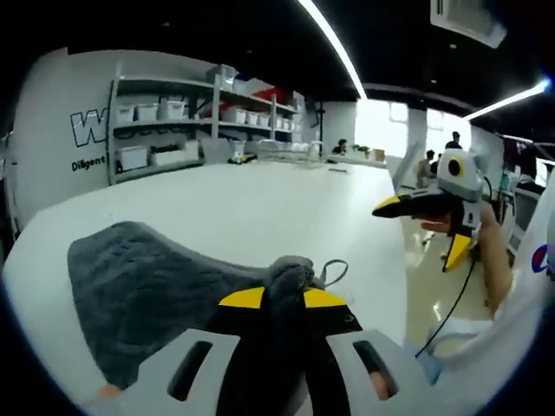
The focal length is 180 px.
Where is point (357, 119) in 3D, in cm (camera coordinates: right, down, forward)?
(251.4, -291.5, 521.7)

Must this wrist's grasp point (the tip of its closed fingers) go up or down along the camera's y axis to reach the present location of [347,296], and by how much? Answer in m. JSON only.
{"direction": "down", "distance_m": 0.048}

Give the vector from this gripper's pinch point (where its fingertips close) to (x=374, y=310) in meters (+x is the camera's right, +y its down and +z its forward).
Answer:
(0.100, 0.058, 0.029)

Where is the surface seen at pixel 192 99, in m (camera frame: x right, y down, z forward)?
(-1.520, -1.859, 2.501)

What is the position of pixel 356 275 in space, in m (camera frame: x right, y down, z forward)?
(0.097, 0.087, 0.212)

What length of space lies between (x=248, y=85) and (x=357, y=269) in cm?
454.6

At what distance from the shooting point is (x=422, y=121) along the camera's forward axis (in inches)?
158.43

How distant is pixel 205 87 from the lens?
213.5cm

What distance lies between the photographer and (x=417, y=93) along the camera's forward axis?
3653mm

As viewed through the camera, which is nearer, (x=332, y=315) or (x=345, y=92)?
(x=332, y=315)

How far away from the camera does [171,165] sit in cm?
206.1

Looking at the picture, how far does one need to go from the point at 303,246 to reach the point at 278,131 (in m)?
4.176

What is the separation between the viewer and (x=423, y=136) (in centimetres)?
413.6

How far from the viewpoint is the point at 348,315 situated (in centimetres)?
7.2

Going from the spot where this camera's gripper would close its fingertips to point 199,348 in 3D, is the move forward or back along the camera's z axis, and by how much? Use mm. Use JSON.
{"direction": "back", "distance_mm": 74}

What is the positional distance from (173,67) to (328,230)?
10.967 ft

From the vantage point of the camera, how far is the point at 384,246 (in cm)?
27.6

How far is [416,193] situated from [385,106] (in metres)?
6.234

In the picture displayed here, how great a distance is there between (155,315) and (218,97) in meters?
2.835

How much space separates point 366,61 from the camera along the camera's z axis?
2.982m

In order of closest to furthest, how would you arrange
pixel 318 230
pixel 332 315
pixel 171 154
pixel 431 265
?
1. pixel 332 315
2. pixel 318 230
3. pixel 431 265
4. pixel 171 154

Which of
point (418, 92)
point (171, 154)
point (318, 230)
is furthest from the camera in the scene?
point (418, 92)

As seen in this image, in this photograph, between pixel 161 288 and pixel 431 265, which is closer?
pixel 161 288

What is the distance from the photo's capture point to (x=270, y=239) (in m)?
0.297

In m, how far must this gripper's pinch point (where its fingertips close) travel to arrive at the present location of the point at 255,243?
0.165

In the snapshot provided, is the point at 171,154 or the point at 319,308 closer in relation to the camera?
the point at 319,308

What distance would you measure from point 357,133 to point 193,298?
20.700ft
